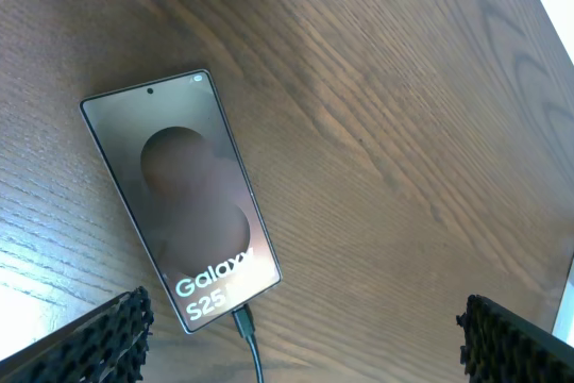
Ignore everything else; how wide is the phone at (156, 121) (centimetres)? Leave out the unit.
7.8
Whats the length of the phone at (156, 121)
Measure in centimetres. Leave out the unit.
16.1
